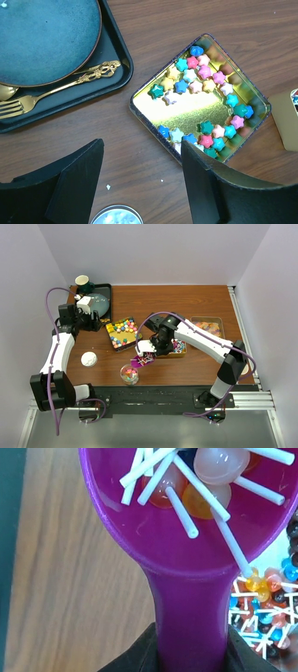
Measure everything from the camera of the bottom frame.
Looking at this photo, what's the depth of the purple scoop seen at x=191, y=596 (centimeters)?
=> 9.2 centimeters.
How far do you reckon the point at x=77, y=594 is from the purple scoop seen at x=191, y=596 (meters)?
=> 0.252 meters.
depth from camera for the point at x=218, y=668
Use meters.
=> 0.102 meters.
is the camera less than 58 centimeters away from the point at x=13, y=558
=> Yep.
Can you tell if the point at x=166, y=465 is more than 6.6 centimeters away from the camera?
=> Yep.
